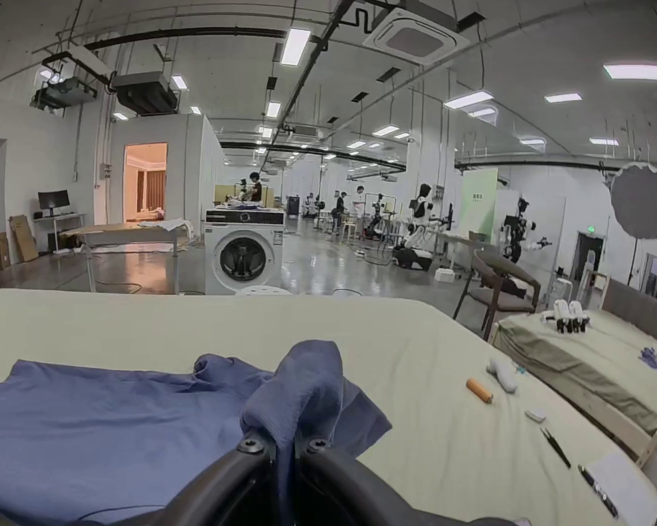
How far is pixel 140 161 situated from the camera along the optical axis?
5900 millimetres

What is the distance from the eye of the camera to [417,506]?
261mm

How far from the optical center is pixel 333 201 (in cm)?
807.4

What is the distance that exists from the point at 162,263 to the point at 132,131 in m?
4.27

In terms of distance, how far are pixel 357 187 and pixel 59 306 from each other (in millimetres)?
7931

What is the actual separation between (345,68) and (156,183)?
6.10m

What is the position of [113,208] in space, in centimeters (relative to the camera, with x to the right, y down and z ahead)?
(-517.6, -155.2, 554.3)

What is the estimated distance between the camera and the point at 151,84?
4.20 m

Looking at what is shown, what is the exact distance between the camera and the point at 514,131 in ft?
26.93

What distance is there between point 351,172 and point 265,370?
26.610 ft

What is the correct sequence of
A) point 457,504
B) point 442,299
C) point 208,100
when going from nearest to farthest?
point 457,504 < point 442,299 < point 208,100

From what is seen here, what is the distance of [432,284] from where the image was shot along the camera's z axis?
13.495ft

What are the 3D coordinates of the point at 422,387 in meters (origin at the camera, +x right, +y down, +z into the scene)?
(0.208, 0.256, 0.544)

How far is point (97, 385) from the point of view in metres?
0.37

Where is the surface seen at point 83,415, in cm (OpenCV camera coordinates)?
(-39.1, 23.3, 28.7)

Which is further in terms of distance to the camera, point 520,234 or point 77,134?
point 77,134

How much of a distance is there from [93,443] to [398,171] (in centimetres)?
889.7

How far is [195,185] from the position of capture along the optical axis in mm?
6199

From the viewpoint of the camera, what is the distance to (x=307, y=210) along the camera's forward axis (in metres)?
8.06

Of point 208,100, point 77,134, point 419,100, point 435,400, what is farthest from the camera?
point 208,100

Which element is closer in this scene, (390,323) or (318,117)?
(390,323)

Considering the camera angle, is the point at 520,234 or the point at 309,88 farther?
the point at 309,88

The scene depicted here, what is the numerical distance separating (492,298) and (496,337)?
1.910ft
